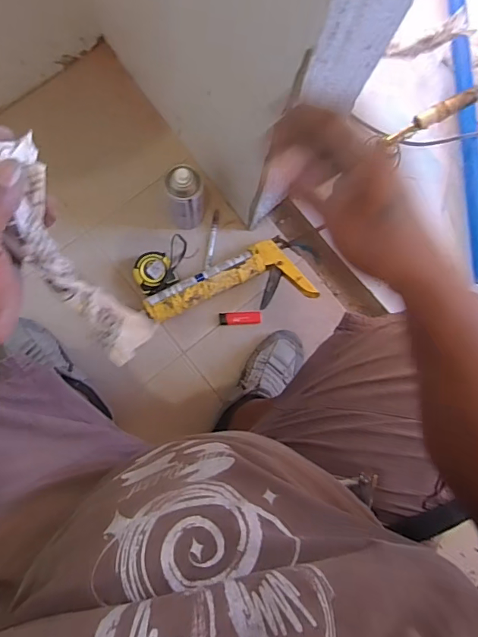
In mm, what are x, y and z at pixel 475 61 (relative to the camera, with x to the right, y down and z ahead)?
(483, -527, 917)

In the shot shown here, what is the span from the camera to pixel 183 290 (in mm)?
806

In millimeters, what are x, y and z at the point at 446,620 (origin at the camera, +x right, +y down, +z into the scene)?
(108, 157, 233)

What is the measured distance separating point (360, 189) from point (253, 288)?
1.866 ft

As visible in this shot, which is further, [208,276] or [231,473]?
[208,276]

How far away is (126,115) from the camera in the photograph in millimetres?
871

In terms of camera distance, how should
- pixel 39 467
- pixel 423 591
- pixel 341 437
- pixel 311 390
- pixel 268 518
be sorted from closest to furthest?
pixel 423 591 < pixel 268 518 < pixel 39 467 < pixel 341 437 < pixel 311 390

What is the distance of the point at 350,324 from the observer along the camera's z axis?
0.572 meters

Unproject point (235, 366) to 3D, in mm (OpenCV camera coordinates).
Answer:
(-6, 91, 847)

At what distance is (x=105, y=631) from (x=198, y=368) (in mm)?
614

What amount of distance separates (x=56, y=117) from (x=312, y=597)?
0.916 metres

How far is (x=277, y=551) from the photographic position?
29.8 centimetres

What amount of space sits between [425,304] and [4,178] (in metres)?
0.278

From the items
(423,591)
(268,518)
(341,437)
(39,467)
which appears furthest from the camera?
(341,437)

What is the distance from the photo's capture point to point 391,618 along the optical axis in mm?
235

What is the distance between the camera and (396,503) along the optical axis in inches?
18.41

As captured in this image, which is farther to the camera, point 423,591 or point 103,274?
point 103,274

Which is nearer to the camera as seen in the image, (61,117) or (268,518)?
(268,518)

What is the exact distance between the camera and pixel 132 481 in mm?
357

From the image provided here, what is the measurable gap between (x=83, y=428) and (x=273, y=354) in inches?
16.23

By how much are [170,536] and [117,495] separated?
0.064m

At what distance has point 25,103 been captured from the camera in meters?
0.871

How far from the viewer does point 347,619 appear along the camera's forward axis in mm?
238
